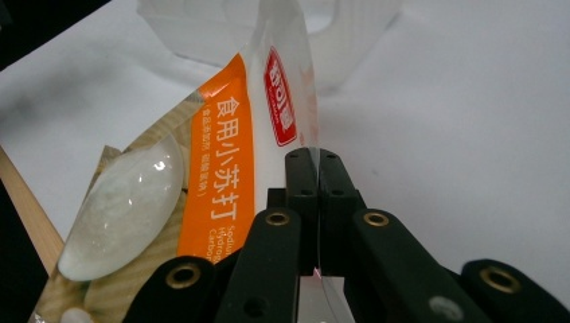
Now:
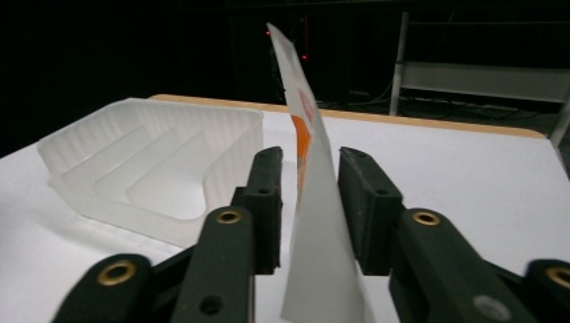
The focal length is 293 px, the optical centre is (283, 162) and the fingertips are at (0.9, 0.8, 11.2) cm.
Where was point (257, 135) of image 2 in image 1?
out of view
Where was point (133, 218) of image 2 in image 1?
[232, 44]
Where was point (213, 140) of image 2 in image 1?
out of view
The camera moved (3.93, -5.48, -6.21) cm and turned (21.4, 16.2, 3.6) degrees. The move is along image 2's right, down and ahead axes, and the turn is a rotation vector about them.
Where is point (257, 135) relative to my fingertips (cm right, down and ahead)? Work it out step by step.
In image 1: out of view, so can't triangulate
Estimated depth ≈ 31.0 cm
Right of the camera = (x - centre x) × depth / focal length = (257 - 283) × 31.0 / 293 = -2.8 cm
Down from the camera = (y - centre y) × depth / focal length = (135 - 162) × 31.0 / 293 = -2.9 cm
From the fingertips = (right, down, depth) - fingertips = (-2.8, -2.9, 31.0) - (0.9, 0.8, 11.2) = (-3.7, -3.7, 19.8) cm
Between the fingers? no
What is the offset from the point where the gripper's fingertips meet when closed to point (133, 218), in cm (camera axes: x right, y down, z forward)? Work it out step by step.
In image 1: (232, 44)
Lens distortion: small
Without the rotation = (232, 44) rotated by (-21.4, -16.2, -3.6) degrees = (142, 161)
Shift in y = 161 - 218 = -57 px
Pixels from centre = 161 - 162 = -1 px
Depth = (focal length × move down - pixels from centre × move ahead) / shift = (293 × (-5.48) - (-1) × (-6.21)) / (-57) = (-1605.64 - 6.21) / (-57) = -1611.85 / (-57) = 28.3 cm
Right of the camera ≈ -14.6 cm
Down from the camera ≈ 5.5 cm
From the fingertips = (right, down, depth) - fingertips = (-14.6, 5.5, 28.3) - (0.9, 0.8, 11.2) = (-15.5, 4.7, 17.1) cm
Between the fingers? no
